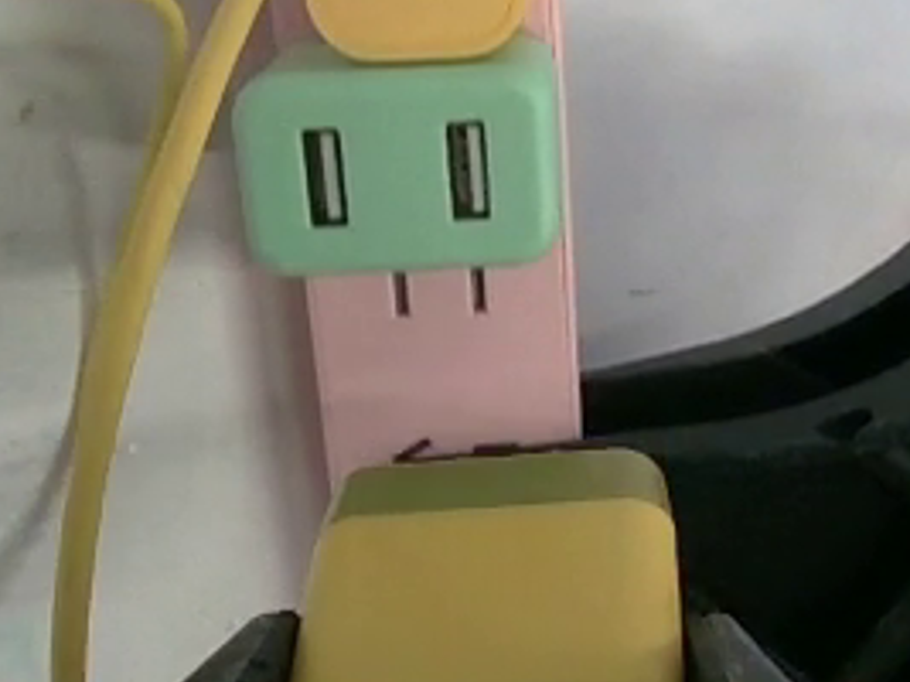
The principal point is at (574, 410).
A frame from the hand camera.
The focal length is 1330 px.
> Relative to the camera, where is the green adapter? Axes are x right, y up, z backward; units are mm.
-23, 31, -173
